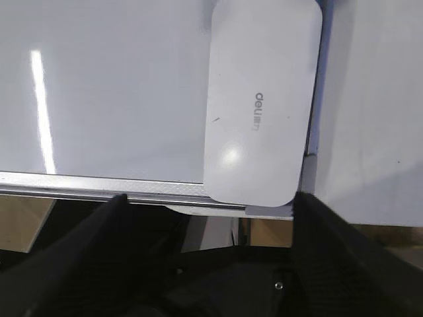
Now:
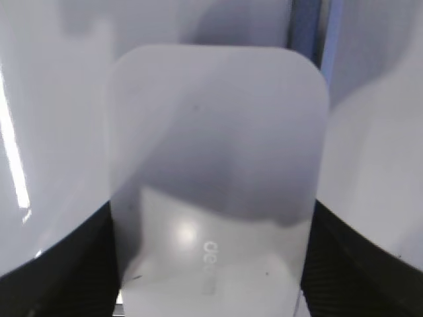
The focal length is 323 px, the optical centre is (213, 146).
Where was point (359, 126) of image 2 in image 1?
[360, 57]
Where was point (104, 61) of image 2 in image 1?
[193, 13]
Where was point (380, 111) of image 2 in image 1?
[373, 46]
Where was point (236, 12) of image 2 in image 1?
out of view
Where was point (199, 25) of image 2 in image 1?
out of view
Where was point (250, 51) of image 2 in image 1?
out of view
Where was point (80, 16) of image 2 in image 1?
out of view
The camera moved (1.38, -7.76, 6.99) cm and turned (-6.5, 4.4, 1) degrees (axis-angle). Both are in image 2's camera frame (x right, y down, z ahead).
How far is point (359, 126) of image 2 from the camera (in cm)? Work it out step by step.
Match in image 1: (360, 57)
Lens distortion: small
Without the rotation = (360, 57) rotated by (6.5, -4.4, -1) degrees = (334, 17)
Disparity in y = 17 − 126 = -109 px
Pixels from centre = 17 − 146 = -129 px
Depth = (focal length × move down − pixels from centre × move ahead) ÷ disparity = (323 × (-7.76) − (-129) × 6.99) ÷ (-109) = (-2506.48 − (-901.71)) ÷ (-109) = -1604.77 ÷ (-109) = 14.7 cm
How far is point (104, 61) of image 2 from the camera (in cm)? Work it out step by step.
Match in image 1: (193, 13)
Lens distortion: small
Without the rotation = (193, 13) rotated by (6.5, -4.4, -1) degrees = (163, -33)
Disparity in y = -33 − 61 = -94 px
Pixels from centre = -33 − 146 = -179 px
Depth = (focal length × move down − pixels from centre × move ahead) ÷ disparity = (323 × (-7.76) − (-179) × 6.99) ÷ (-94) = (-2506.48 − (-1251.21)) ÷ (-94) = -1255.27 ÷ (-94) = 13.4 cm
